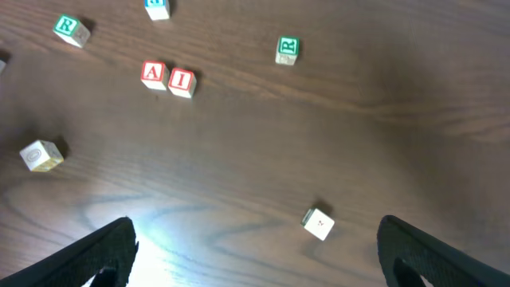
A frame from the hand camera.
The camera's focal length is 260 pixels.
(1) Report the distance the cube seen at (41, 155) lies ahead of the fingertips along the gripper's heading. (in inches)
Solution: 9.1 inches
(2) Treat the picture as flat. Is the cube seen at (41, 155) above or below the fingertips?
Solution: above
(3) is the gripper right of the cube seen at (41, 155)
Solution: yep
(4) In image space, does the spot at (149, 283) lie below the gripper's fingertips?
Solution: yep
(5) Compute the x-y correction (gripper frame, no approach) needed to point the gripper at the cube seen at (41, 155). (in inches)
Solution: left: 11.2 inches; down: 3.5 inches
